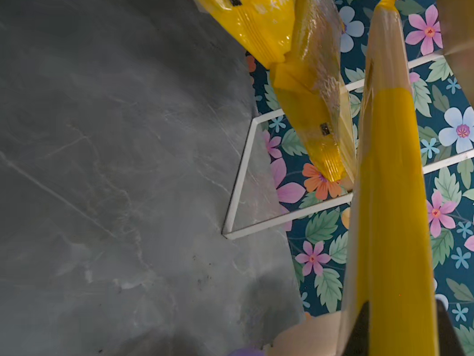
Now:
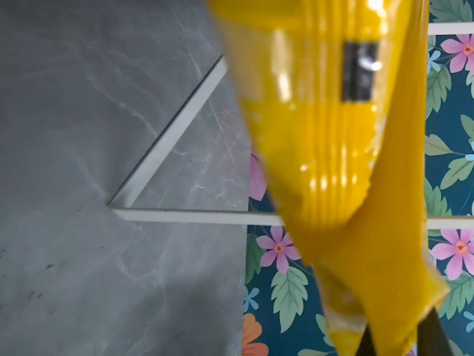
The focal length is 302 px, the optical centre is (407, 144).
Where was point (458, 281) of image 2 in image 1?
[441, 236]
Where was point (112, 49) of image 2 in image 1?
[202, 155]
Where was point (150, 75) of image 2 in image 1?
[219, 163]
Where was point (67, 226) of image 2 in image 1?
[210, 244]
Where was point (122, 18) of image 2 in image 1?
[202, 138]
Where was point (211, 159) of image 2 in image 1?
[258, 203]
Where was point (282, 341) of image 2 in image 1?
hidden
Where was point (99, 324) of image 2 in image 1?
[234, 295]
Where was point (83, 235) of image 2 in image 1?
[217, 249]
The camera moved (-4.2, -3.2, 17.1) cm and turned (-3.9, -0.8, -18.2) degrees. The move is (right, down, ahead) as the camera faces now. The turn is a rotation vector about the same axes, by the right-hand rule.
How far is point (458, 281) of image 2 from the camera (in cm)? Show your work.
Same point in image 1: (441, 236)
Lens distortion: small, but non-square pixels can throw off triangulation
Depth by eye: about 38.7 cm
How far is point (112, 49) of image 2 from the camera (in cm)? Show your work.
Same point in image 1: (202, 155)
Lens distortion: small, but non-square pixels can throw off triangulation
Depth by eye: about 18.3 cm
